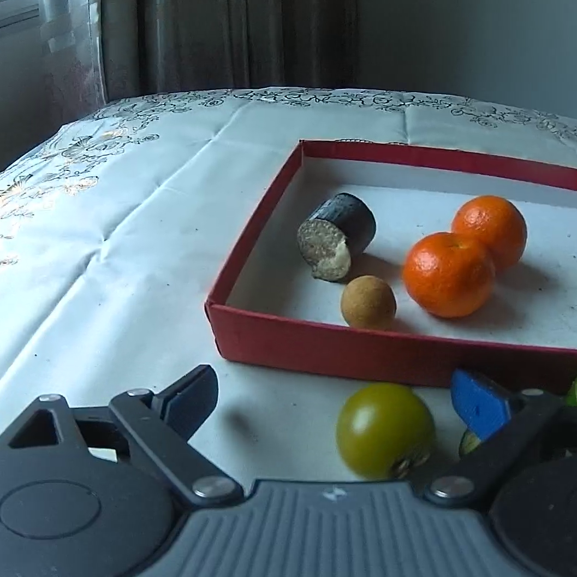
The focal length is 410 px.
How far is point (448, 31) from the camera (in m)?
0.997
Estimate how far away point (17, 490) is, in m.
0.047
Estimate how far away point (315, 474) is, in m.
0.135
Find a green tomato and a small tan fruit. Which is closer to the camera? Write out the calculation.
Green tomato: at (383, 426), depth ~ 12.3 cm
Small tan fruit: at (368, 305), depth ~ 17.5 cm
Depths: 12.3 < 17.5
Answer: green tomato
